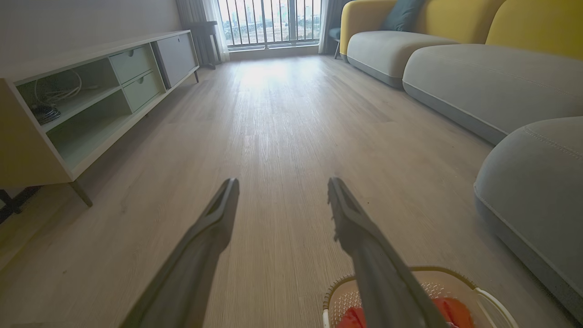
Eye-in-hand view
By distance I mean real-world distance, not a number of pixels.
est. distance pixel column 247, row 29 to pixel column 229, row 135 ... 2.745 m.
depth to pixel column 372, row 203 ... 0.800 m.
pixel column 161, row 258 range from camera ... 0.674 m.
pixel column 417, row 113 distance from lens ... 1.409 m.
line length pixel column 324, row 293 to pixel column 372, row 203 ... 0.368 m.
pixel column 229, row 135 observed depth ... 1.343 m.
